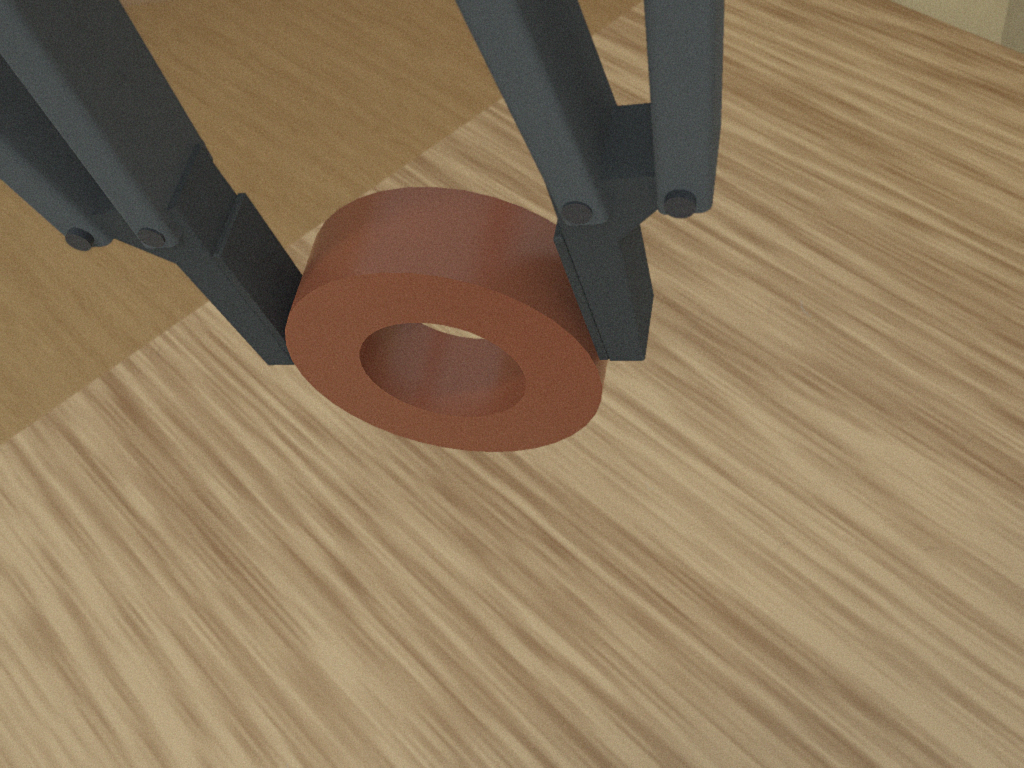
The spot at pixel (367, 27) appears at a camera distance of 92 inches.
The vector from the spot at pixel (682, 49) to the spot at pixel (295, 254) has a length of 18 inches.
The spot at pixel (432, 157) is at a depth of 24 inches.
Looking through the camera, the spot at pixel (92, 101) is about 6 inches away.
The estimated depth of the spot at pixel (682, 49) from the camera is 5 inches.
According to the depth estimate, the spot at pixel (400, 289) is 7 inches from the camera.
